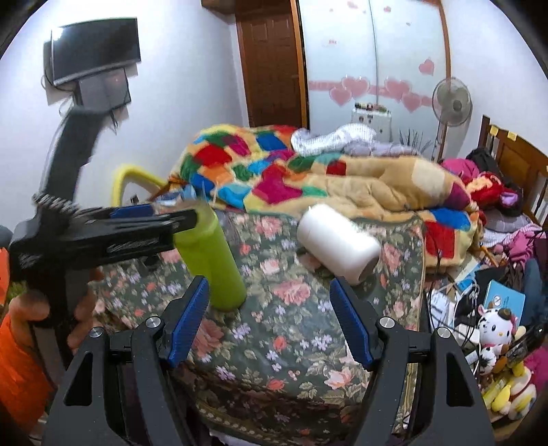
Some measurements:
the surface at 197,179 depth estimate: 78.8 cm
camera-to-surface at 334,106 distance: 176.5 cm
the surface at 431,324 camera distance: 34.3 cm
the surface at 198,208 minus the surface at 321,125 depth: -170.1 cm
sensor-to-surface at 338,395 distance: 19.4 cm
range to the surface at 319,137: 102.8 cm
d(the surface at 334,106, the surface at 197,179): 168.0 cm
